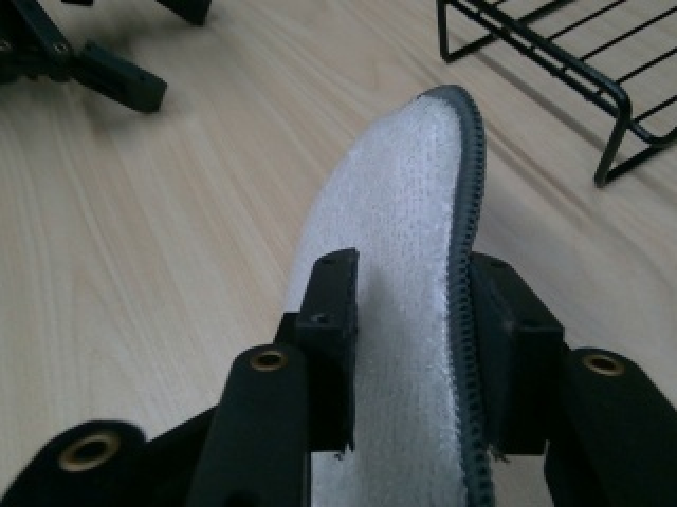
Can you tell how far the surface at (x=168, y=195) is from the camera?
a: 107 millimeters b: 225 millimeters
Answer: b
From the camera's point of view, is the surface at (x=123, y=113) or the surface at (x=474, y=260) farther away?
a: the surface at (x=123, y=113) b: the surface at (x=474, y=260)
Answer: a
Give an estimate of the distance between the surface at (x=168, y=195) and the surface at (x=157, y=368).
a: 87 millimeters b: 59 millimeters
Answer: a
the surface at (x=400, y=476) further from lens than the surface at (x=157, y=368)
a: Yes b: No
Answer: b
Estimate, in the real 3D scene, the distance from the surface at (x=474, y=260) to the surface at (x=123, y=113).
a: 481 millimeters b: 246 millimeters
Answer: b
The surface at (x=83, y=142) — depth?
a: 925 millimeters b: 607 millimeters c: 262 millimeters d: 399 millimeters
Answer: c
